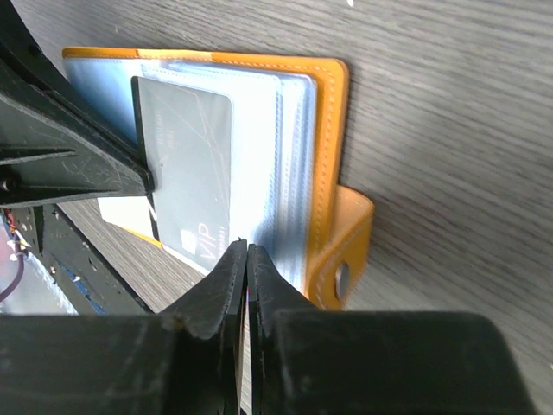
What depth would a depth sensor at the camera report for the surface at 164,242? [centimeters] 19.1
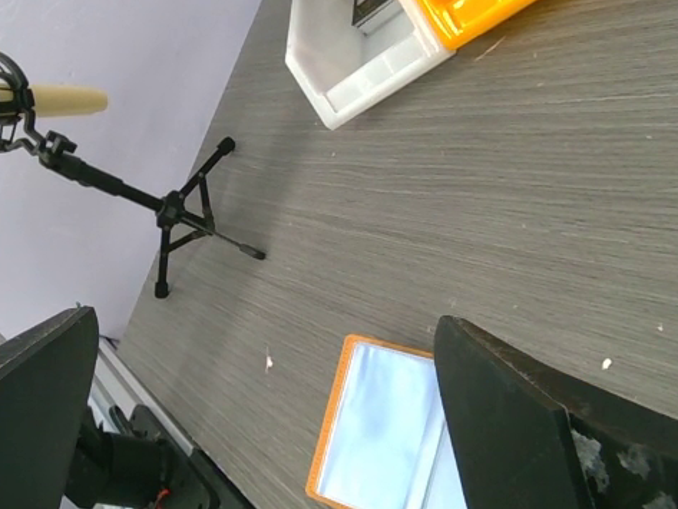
What depth would a depth sensor at the camera report for the surface at 16,405? [centimeters] 10.1
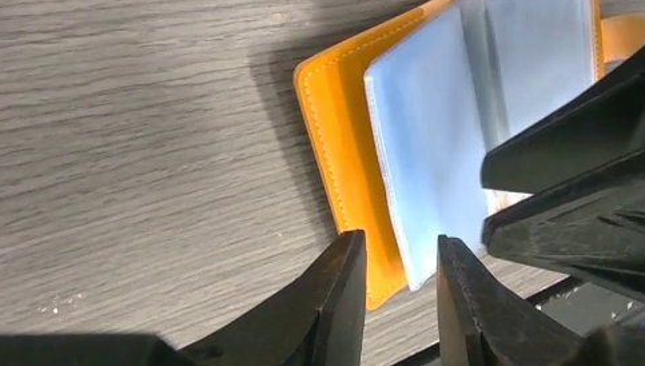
What depth would a depth sensor at the camera report for the surface at 624,95? [centimeters] 17.4
